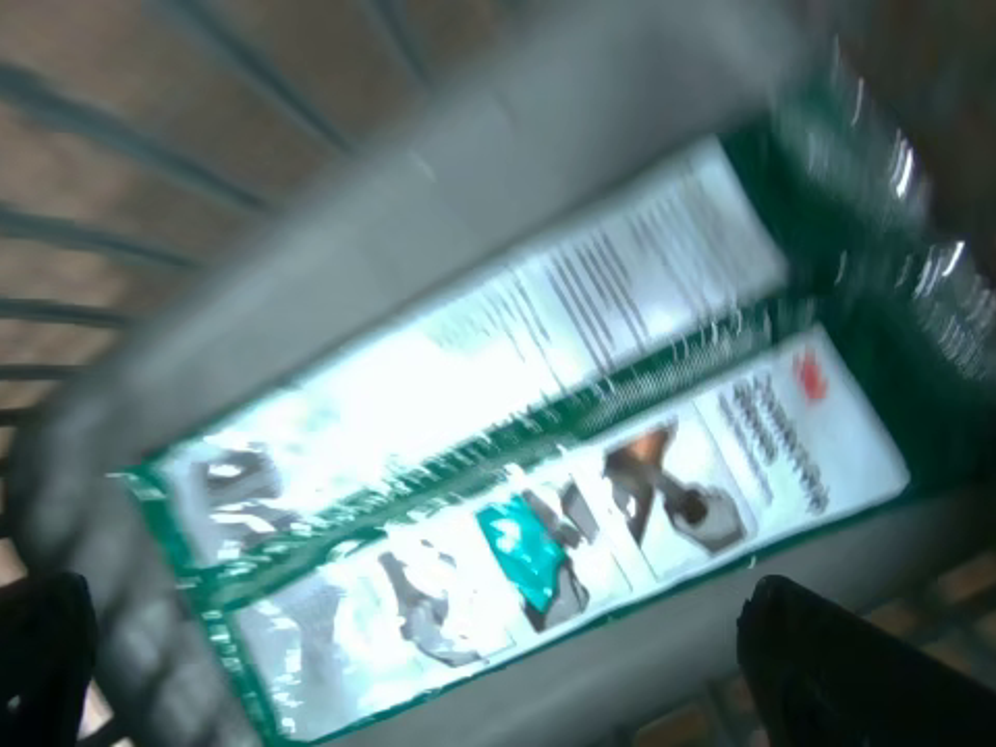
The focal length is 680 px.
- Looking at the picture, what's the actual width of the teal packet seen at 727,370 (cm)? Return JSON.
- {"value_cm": 13.3}
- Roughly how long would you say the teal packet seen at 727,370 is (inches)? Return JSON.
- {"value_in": 12.2}
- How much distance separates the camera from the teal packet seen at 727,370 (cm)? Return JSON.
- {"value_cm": 23.3}
